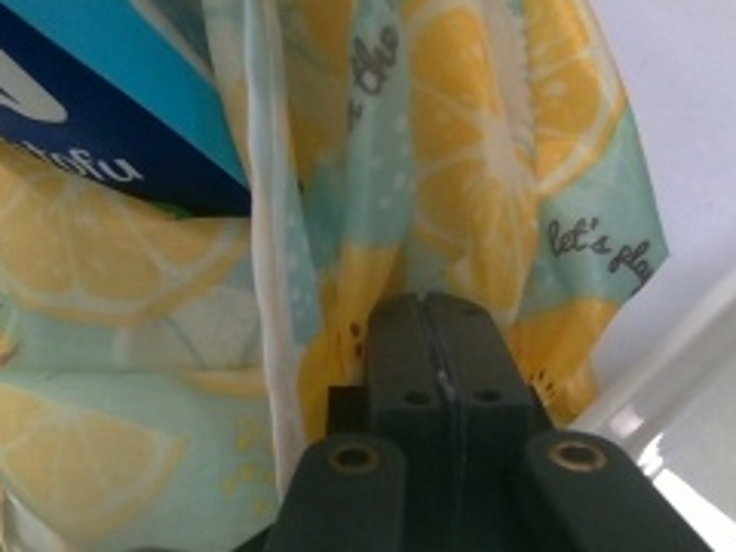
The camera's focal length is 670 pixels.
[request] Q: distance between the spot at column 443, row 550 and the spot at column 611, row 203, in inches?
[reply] 2.7 inches
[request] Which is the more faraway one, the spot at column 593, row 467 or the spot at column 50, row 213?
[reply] the spot at column 50, row 213
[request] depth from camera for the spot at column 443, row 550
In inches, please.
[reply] 3.1 inches
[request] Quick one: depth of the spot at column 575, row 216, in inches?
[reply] 4.6 inches
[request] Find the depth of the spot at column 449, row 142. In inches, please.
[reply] 3.9 inches
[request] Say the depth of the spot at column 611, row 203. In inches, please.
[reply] 4.6 inches
